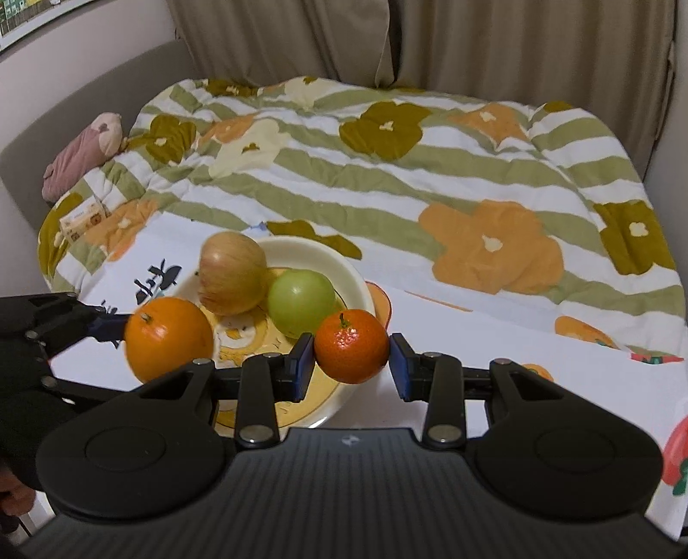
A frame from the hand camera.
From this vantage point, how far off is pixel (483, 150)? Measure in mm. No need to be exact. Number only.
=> 681
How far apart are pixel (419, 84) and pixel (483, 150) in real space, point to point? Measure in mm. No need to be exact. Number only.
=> 556
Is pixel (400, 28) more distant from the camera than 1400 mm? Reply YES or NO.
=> NO
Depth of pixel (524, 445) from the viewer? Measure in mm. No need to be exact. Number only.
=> 48
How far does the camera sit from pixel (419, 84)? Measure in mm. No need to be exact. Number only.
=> 1052
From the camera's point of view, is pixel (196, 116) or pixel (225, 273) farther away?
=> pixel (196, 116)
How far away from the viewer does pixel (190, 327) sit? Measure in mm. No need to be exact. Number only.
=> 168
